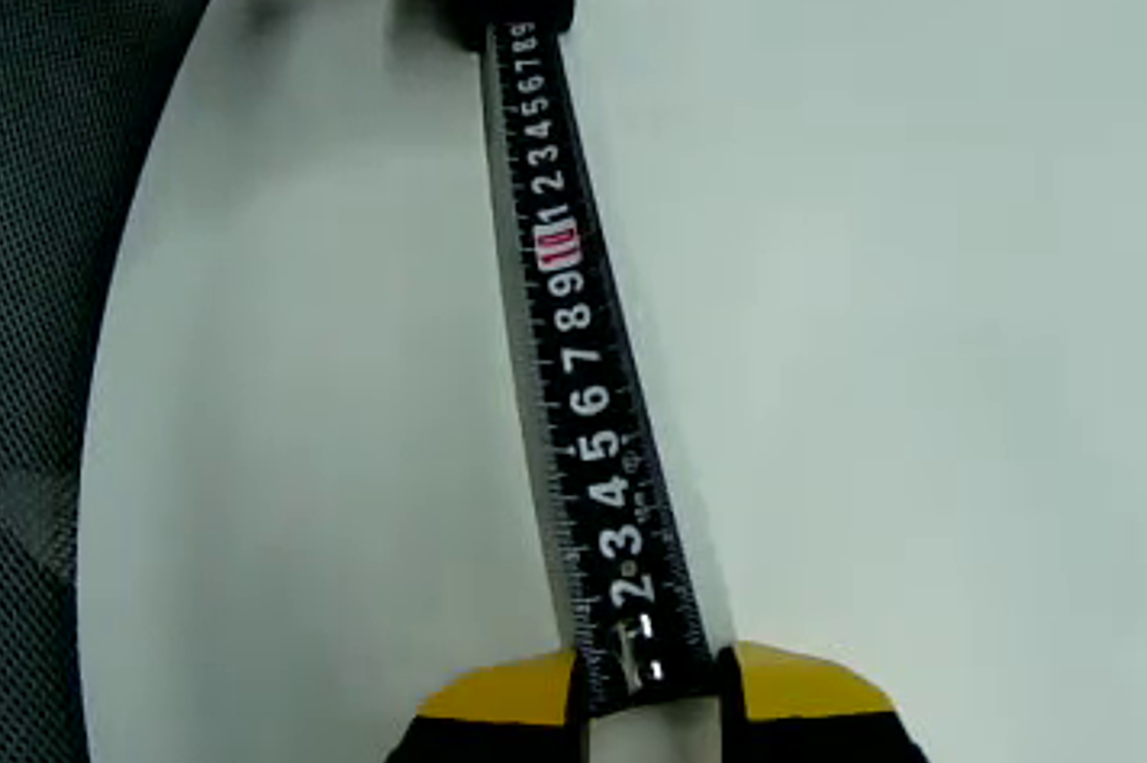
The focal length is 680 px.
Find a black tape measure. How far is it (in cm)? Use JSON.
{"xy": [600, 497], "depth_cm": 12.6}
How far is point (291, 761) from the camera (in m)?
0.113
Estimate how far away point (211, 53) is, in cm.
22.6
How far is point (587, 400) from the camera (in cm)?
13.6
